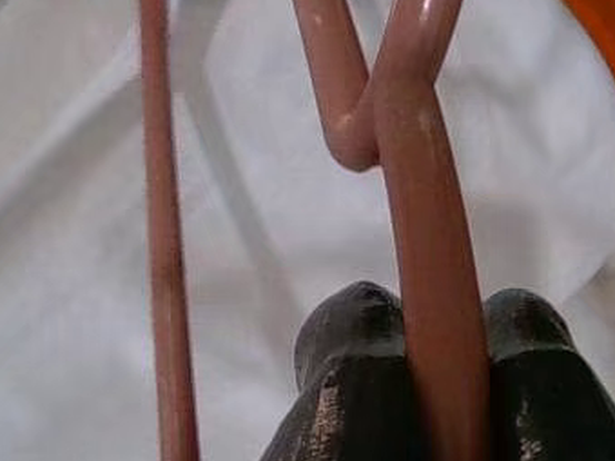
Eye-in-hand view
What's the distance to point column 499, row 351 from the camera position? I need it in cm. Round it. 7 cm, roughly.
I'd like the distance from the camera to point column 456, row 353. I need it in cm. Round it. The camera is 7 cm from point column 456, row 353.
What depth would a depth sensor at the camera report for point column 436, row 278? I need it in cm. Round it. Roughly 7 cm.
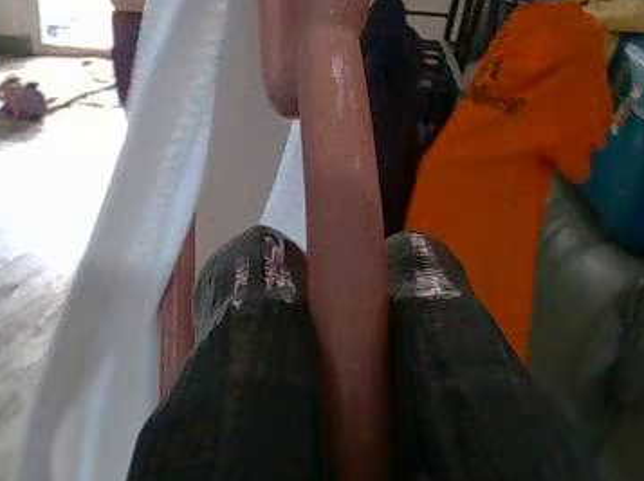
What's the distance to point column 397, row 355 from the camera position? I need it in cm. Round it. 7 cm, roughly.
I'd like the distance from the camera to the pink stem seen at column 350, row 170. I need it in cm. Round it. The camera is 8 cm from the pink stem seen at column 350, row 170.
What depth would a depth sensor at the camera report for point column 365, row 363? I need it in cm. Round it. Roughly 7 cm.
